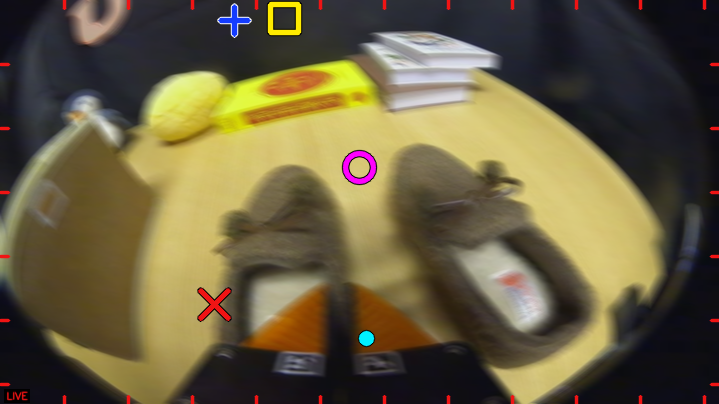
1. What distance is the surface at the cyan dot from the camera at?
I'd estimate 3.6 in.
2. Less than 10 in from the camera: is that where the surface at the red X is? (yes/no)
yes
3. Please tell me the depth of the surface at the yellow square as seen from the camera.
16.7 in from the camera.
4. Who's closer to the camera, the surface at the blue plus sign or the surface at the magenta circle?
The nearer one is the surface at the magenta circle.
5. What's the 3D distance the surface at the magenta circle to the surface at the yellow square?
~20.1 in
